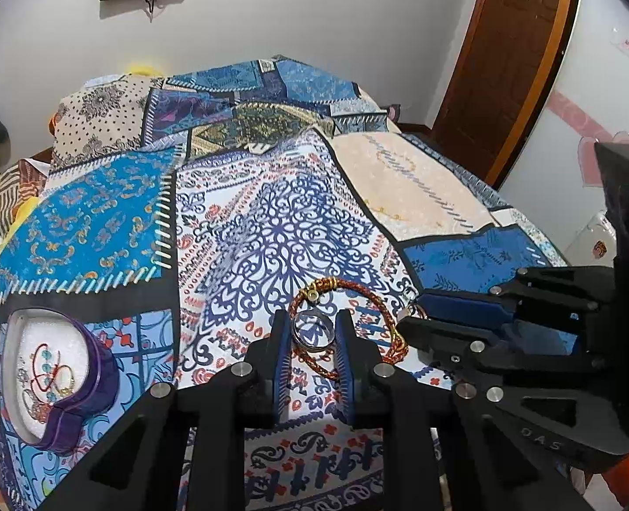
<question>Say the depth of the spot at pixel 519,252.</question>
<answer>21.7 cm</answer>
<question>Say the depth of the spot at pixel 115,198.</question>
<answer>21.4 cm</answer>
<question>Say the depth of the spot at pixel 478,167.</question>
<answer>155.0 cm</answer>
